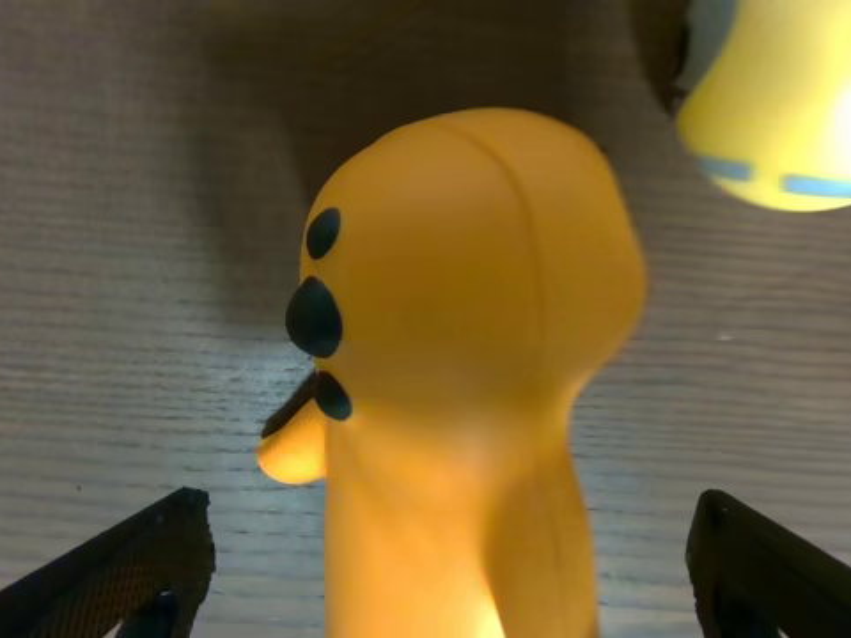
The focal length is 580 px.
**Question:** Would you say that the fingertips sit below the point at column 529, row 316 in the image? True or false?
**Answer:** true

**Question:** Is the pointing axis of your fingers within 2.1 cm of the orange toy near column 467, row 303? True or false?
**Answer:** false

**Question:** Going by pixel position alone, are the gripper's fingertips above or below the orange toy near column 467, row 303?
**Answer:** below

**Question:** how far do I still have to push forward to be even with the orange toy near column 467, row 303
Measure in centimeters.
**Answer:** roughly 1.2 cm

